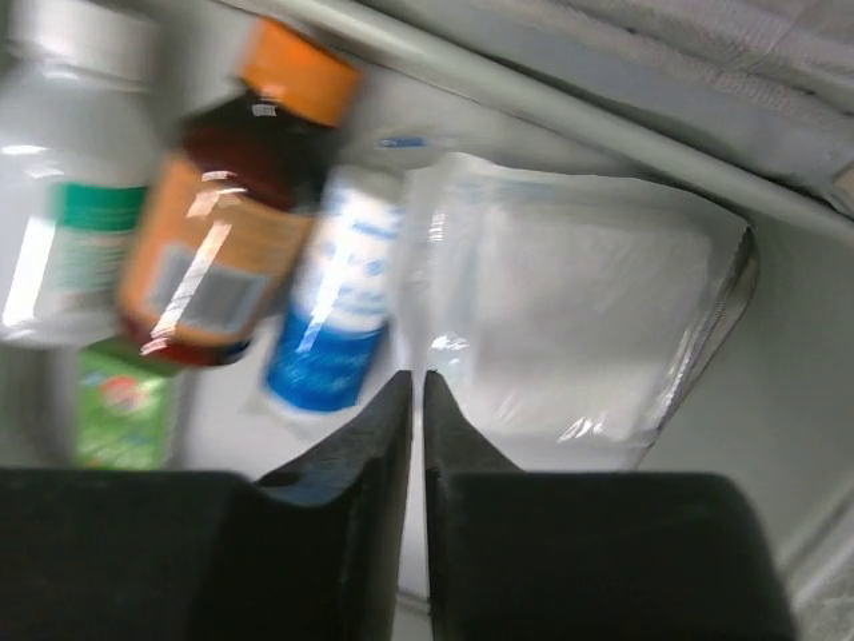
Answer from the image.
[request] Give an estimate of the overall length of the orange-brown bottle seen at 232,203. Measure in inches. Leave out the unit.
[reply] 3.9
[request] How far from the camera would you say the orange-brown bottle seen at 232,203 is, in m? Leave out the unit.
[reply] 0.137
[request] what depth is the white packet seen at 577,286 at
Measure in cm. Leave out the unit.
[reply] 15.8
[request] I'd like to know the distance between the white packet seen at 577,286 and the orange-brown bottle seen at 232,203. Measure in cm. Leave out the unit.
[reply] 10.0
